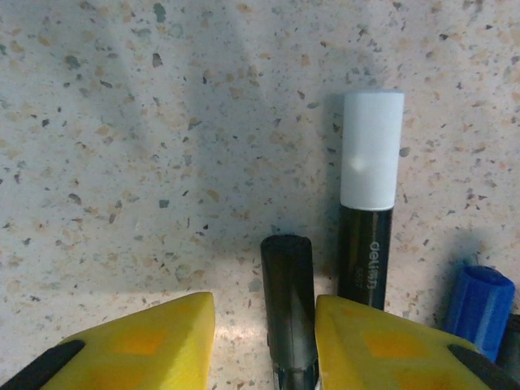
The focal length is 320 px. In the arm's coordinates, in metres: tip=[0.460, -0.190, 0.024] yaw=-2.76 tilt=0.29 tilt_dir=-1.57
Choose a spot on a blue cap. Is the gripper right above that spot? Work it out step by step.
Blue cap: at (478, 301)
Where the gripper would land: (264, 310)
Offset right in the image ≈ 0.064 m
Offset up in the image ≈ 0.001 m
Image right, in the arm's axes = (cos(yaw), sin(yaw)) = (cos(-2.76), sin(-2.76)) = (-0.928, -0.372)
Image up, in the arm's axes = (-sin(yaw), cos(yaw)) = (0.372, -0.928)
Move = offset right × image right + offset up × image up = 0.064 × (-0.928, -0.372) + 0.001 × (0.372, -0.928) = (-0.059, -0.025) m
Target = tip + move = (0.460, -0.190) + (-0.059, -0.025) = (0.401, -0.215) m
Length of the move = √((-0.059)² + (-0.025)²) = 0.064 m
Lined up (within 0.02 m)? 0.064 ≥ 0.02, so no
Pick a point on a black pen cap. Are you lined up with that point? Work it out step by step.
Black pen cap: at (288, 285)
Where the gripper would land: (264, 310)
Offset right in the image ≈ 0.007 m
Offset up in the image ≈ 0.009 m
Image right, in the arm's axes = (cos(yaw), sin(yaw)) = (cos(-2.76), sin(-2.76)) = (-0.928, -0.372)
Image up, in the arm's axes = (-sin(yaw), cos(yaw)) = (0.372, -0.928)
Move = offset right × image right + offset up × image up = 0.007 × (-0.928, -0.372) + 0.009 × (0.372, -0.928) = (-0.003, -0.011) m
Target = tip + move = (0.460, -0.190) + (-0.003, -0.011) = (0.457, -0.201) m
Length of the move = √((-0.003)² + (-0.011)²) = 0.011 m
Lined up (within 0.02 m)? 0.011 < 0.02, so yes
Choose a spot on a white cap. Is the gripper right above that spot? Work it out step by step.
White cap: at (371, 151)
Where the gripper would land: (264, 310)
Offset right in the image ≈ 0.028 m
Offset up in the image ≈ 0.047 m
Image right, in the arm's axes = (cos(yaw), sin(yaw)) = (cos(-2.76), sin(-2.76)) = (-0.928, -0.372)
Image up, in the arm's axes = (-sin(yaw), cos(yaw)) = (0.372, -0.928)
Move = offset right × image right + offset up × image up = 0.028 × (-0.928, -0.372) + 0.047 × (0.372, -0.928) = (-0.009, -0.054) m
Target = tip + move = (0.460, -0.190) + (-0.009, -0.054) = (0.451, -0.244) m
Length of the move = √((-0.009)² + (-0.054)²) = 0.055 m
Lined up (within 0.02 m)? 0.055 ≥ 0.02, so no
